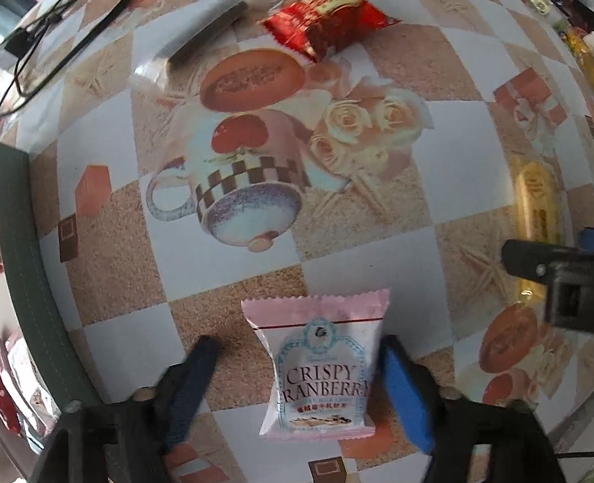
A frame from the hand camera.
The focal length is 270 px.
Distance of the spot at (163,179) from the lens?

11 cm

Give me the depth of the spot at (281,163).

11 cm

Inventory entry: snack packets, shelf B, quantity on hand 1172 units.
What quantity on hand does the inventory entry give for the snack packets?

The entry gives 1172 units on hand.

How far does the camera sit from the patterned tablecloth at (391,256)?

10 cm

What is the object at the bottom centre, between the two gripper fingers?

A small wrapped crispy cranberry snack.

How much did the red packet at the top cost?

I can't tell its price from the photo.

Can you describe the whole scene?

A robot gripper is reaching over a table covered with a checked cloth printed with cups, roses and starfish. A small wrapped snack sits between its dark fingers. Other wrapped items lie nearby, including a red one at the top and a yellow one on the right, and there are black cables in the upper left.

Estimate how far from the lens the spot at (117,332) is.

11 cm

